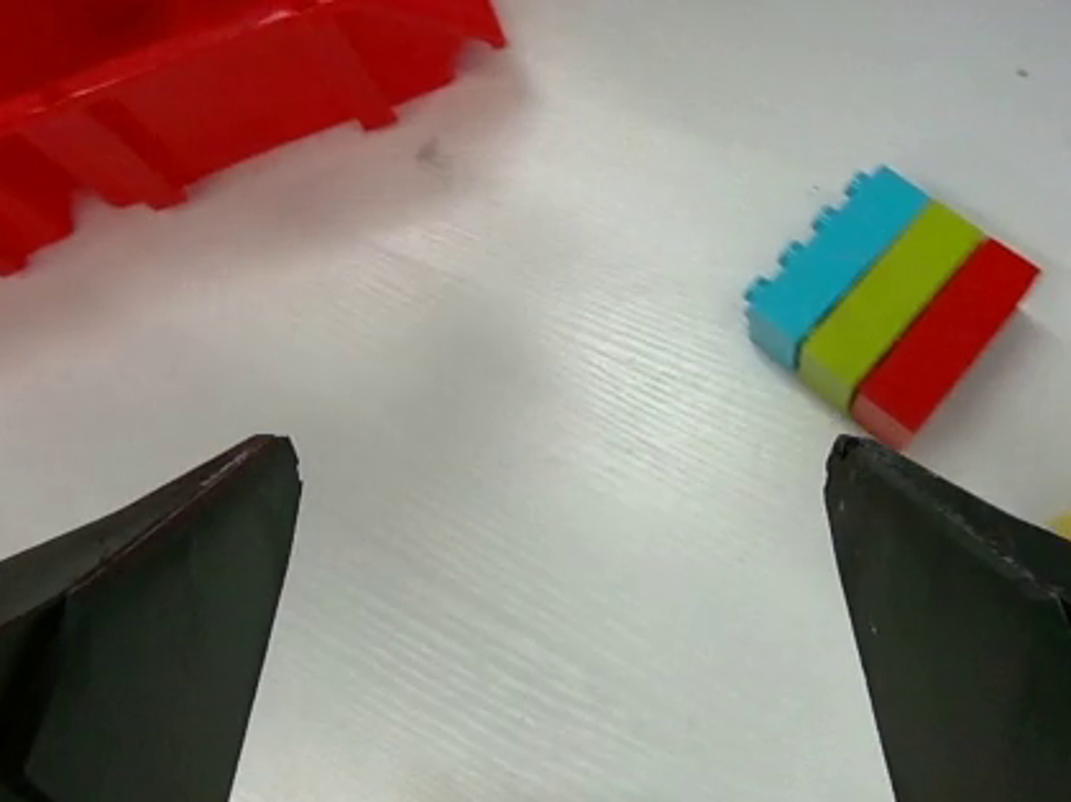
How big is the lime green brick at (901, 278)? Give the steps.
True size ≈ 6.7 cm
Opposite edges: (813, 389), (954, 214)
Apparent size = √((954 − 813)² + (389 − 214)²) = 225 px
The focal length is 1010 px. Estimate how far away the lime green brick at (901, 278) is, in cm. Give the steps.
Depth = focal length × true size / apparent size = 1010 × 6.7 / 225 = 30.1 cm
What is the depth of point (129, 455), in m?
0.360
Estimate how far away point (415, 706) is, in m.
0.312
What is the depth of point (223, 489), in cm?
12.2
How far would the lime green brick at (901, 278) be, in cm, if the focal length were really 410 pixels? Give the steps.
Depth = focal length × true size / apparent size = 410 × 6.7 / 225 = 12.2 cm
